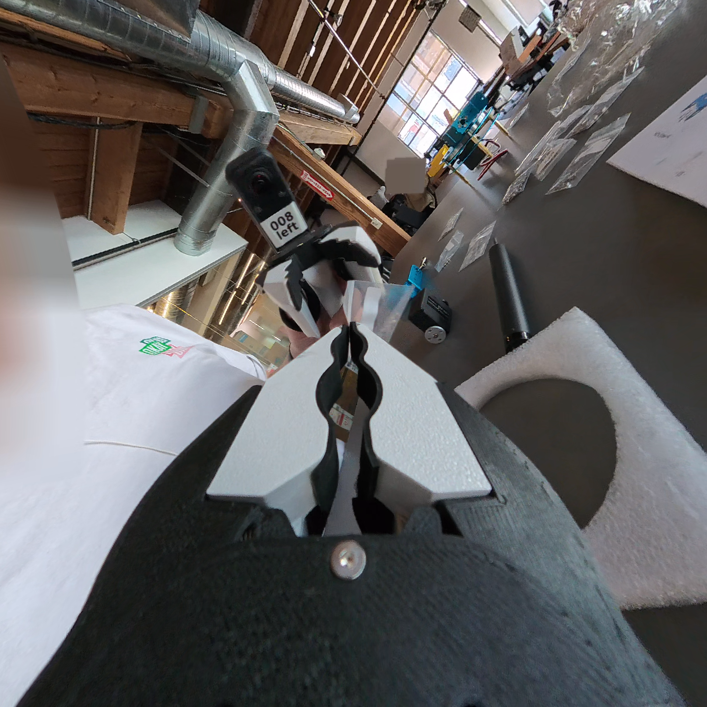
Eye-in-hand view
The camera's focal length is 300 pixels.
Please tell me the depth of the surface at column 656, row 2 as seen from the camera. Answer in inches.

The depth is 12.5 inches.

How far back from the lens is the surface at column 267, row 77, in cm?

294.4 centimetres, roughly.

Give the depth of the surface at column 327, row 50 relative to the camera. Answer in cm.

Around 491.9 centimetres.

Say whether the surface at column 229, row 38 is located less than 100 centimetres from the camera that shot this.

no

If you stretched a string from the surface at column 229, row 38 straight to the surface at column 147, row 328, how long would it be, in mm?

Straight line: 3190 millimetres.

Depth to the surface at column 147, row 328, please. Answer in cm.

The camera is 33.7 centimetres from the surface at column 147, row 328.

